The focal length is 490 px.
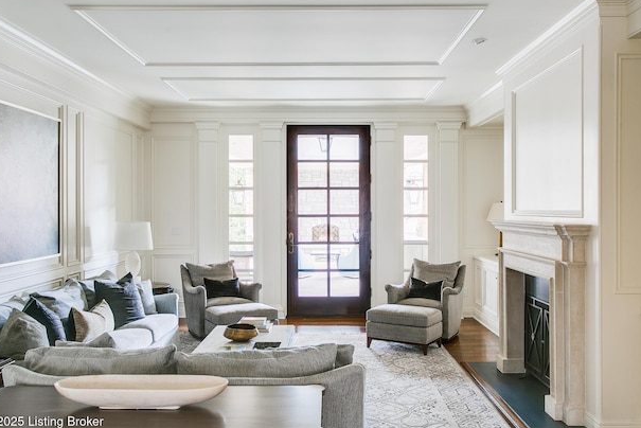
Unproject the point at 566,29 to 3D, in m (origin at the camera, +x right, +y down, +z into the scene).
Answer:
(1.71, -1.29, 3.38)

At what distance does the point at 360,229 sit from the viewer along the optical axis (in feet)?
21.6

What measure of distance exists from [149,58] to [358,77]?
1972mm

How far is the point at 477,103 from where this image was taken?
595cm

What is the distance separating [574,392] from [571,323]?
46 centimetres

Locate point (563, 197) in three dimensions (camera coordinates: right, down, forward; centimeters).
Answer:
(173, -12, 345)

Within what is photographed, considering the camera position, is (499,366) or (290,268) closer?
(499,366)

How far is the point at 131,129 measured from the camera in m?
6.15

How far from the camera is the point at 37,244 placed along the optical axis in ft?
13.1

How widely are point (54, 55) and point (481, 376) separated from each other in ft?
14.8

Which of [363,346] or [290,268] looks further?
[290,268]

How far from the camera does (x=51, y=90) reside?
4.22 m

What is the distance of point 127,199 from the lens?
6074mm

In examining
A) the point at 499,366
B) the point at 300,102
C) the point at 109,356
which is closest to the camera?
the point at 109,356

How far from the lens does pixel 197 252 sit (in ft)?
21.4

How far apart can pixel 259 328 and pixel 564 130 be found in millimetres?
2886

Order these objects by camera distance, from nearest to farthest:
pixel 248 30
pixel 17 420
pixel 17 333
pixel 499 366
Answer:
pixel 17 420
pixel 17 333
pixel 248 30
pixel 499 366

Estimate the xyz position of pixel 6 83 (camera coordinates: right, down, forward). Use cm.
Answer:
(-232, -97, 362)

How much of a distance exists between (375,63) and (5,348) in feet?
11.5

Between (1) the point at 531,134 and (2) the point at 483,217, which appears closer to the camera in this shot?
(1) the point at 531,134

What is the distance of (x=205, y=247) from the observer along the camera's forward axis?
255 inches

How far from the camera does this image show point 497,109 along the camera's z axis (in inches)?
208

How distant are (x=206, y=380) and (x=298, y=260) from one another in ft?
16.0
